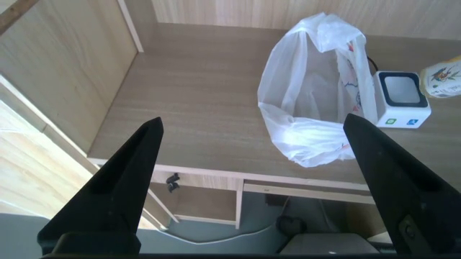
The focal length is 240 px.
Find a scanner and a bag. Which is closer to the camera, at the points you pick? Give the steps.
Scanner: at (402, 97), depth: about 48.9 cm
Bag: at (316, 85), depth: about 55.9 cm
Depths: 48.9 < 55.9
Answer: scanner
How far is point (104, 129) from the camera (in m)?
0.500
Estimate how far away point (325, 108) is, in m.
0.529
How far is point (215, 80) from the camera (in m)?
0.586
